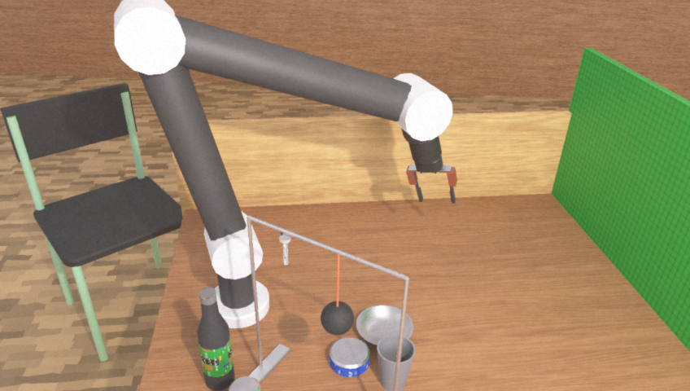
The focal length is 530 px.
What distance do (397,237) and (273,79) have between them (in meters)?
0.715

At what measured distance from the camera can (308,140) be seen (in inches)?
61.87

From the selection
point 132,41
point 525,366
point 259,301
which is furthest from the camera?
point 259,301

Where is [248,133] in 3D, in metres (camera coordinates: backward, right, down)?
(-1.539, -0.278, -0.177)

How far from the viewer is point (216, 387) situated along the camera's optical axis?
1064mm

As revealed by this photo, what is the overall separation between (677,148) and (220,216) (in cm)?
101.6

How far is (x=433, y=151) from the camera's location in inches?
46.48

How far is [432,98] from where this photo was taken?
1067mm

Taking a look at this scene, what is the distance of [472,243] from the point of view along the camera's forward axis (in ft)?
4.982

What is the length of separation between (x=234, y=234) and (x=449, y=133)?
0.788 m

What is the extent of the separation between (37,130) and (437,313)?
1491 millimetres

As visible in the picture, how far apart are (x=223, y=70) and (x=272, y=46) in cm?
10.0

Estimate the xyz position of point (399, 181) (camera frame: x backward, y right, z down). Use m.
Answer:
(-1.680, 0.170, -0.045)

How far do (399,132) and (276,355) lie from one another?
76.5 cm

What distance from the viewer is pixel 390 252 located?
1.474m

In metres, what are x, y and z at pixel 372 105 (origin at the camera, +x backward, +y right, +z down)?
(-1.057, 0.054, -0.178)

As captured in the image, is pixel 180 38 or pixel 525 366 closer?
pixel 180 38

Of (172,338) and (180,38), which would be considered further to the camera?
(172,338)

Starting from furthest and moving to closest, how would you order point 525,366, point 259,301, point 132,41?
point 259,301 > point 525,366 > point 132,41

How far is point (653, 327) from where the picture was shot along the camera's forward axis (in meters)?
1.248

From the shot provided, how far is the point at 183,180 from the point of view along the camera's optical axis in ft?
5.218

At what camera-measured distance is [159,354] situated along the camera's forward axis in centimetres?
114.6
